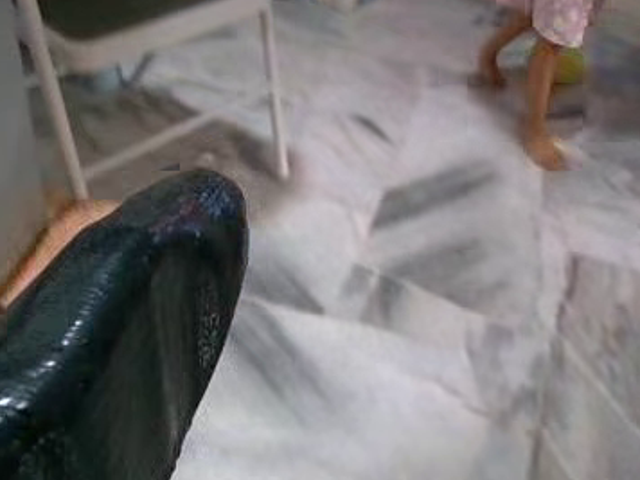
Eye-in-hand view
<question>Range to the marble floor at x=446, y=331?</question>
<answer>I'd say 1.168 m.</answer>
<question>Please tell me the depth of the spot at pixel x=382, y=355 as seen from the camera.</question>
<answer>Approximately 1.124 m.</answer>
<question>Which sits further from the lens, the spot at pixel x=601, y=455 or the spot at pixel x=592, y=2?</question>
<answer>It would be the spot at pixel x=592, y=2.</answer>
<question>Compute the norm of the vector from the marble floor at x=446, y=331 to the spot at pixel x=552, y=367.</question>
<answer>About 0.175 m apart.</answer>
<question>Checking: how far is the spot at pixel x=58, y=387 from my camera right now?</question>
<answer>The spot at pixel x=58, y=387 sits about 0.062 m away.</answer>
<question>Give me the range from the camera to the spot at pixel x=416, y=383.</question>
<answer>It's 1.091 m away.</answer>
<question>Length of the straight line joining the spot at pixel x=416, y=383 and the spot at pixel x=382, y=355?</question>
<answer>Best guess: 0.069 m.</answer>
